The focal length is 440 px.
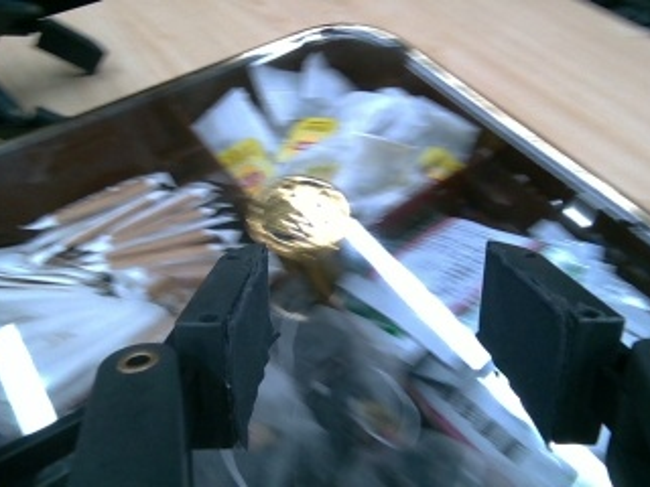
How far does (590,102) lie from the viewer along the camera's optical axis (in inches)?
12.54

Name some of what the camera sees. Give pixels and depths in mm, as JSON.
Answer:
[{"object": "packets", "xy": [110, 218], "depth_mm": 206}, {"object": "gold knob", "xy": [299, 214], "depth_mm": 156}]

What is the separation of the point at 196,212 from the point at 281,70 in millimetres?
103

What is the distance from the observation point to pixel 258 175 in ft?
0.737

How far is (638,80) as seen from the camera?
1.100 ft

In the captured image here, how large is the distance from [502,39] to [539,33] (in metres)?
0.036

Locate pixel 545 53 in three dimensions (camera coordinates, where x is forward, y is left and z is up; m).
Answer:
(0.354, -0.180, 0.155)

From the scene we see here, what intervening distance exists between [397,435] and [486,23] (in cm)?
36.9

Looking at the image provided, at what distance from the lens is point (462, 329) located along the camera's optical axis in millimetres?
162

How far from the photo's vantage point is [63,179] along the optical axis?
0.223 m

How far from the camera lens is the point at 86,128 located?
0.216 m

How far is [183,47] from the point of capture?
0.349m

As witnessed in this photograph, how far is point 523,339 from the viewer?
3.25 inches

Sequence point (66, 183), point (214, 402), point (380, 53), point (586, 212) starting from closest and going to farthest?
point (214, 402), point (586, 212), point (66, 183), point (380, 53)

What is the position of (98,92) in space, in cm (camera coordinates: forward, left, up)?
(31.7, 16.1, 10.8)

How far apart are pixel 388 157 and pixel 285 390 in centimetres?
12.4

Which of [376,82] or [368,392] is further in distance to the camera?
[376,82]

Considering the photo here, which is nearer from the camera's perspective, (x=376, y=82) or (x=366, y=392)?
(x=366, y=392)
